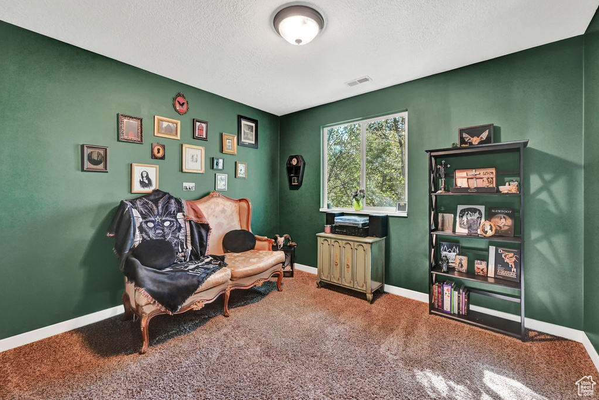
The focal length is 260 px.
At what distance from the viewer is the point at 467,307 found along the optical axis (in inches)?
100

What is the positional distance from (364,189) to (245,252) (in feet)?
6.02

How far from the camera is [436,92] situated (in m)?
2.93

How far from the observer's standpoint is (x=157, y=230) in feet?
8.87

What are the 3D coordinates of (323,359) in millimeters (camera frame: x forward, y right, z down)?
(1957, 182, 1211)

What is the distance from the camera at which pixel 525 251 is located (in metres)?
2.44

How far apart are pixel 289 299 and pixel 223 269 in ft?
3.02

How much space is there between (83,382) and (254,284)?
4.99 ft

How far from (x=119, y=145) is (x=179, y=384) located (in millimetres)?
2331

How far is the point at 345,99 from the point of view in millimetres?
3719

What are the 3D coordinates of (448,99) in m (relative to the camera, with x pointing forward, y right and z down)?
(2.85, 1.65, -1.11)

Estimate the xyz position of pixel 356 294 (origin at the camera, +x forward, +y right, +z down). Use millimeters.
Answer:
(3225, 712, 1179)

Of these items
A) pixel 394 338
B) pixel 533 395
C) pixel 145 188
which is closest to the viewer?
pixel 533 395

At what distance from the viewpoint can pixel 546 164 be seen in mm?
2338

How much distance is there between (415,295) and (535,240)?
4.31 feet

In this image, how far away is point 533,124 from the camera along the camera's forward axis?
240cm

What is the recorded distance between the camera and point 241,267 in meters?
2.76

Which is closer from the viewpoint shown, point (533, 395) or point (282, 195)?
point (533, 395)

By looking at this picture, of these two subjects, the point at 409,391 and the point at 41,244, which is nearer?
the point at 409,391

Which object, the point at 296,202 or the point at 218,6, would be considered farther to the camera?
the point at 296,202

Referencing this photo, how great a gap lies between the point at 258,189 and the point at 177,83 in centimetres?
183

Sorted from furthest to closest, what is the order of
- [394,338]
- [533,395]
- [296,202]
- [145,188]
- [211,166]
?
[296,202] → [211,166] → [145,188] → [394,338] → [533,395]

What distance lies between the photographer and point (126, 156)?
2763 mm
